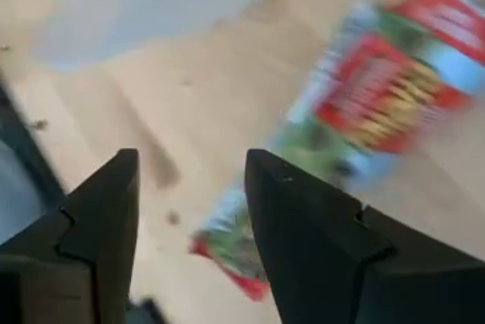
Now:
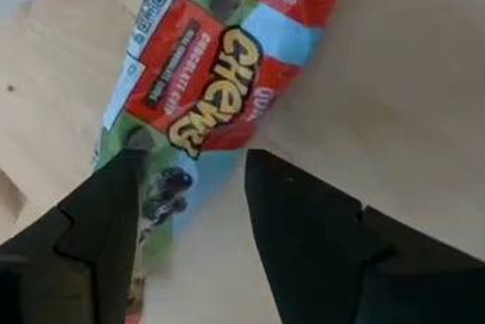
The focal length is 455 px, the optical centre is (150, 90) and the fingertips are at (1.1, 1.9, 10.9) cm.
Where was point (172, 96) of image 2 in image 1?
[353, 106]
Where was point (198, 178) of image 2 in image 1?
[365, 169]
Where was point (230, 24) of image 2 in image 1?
[415, 57]
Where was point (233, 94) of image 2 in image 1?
[408, 110]
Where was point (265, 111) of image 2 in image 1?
[435, 126]
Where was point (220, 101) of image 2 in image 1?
[395, 114]
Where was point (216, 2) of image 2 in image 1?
[406, 39]
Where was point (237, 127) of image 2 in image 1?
[408, 136]
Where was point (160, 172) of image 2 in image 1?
[330, 162]
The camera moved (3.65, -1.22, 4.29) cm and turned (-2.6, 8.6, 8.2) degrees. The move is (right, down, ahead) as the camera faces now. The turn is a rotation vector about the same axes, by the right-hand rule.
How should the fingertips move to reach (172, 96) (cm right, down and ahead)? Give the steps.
Match in image 1: (353, 106)
Lens distortion: small
Corrected for the turn = (353, 106) rotated by (2.6, -8.6, -8.2) degrees = (275, 62)
Disparity in x = 275 - 172 = 103 px
Pixels from centre = 275 - 150 = 125 px
Depth = (focal length × move right - pixels from centre × move ahead) / disparity = (455 × 3.65 - 125 × 4.29) / 103 = (1660.75 - 536.25) / 103 = 1124.5 / 103 = 10.9 cm
Right of the camera = (x - centre x) × depth / focal length = (172 - 150) × 10.9 / 455 = 0.5 cm
Down from the camera = (y - centre y) × depth / focal length = (96 - 90) × 10.9 / 455 = 0.1 cm
From the fingertips = (right, down, depth) - fingertips = (0.5, 0.1, 10.9) - (1.1, 1.9, 10.9) = (-0.6, -1.8, 0.0) cm
If I closed now, would that point be between the fingertips? maybe
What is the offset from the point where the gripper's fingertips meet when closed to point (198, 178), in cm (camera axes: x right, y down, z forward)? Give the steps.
Match in image 1: (365, 169)
Lens distortion: small
Corrected for the turn = (365, 169) rotated by (2.6, -8.6, -8.2) degrees = (293, 119)
Disparity in x = 293 - 198 = 95 px
Pixels from centre = 293 - 150 = 143 px
Depth = (focal length × move right - pixels from centre × move ahead) / disparity = (455 × 3.65 - 143 × 4.29) / 95 = (1660.75 - 613.47) / 95 = 1047.28 / 95 = 11.0 cm
Right of the camera = (x - centre x) × depth / focal length = (198 - 150) × 11.0 / 455 = 1.2 cm
Down from the camera = (y - centre y) × depth / focal length = (178 - 90) × 11.0 / 455 = 2.1 cm
From the fingertips = (right, down, depth) - fingertips = (1.2, 2.1, 11.0) - (1.1, 1.9, 10.9) = (0.1, 0.2, 0.1) cm
If I closed now, would that point be between the fingertips? yes
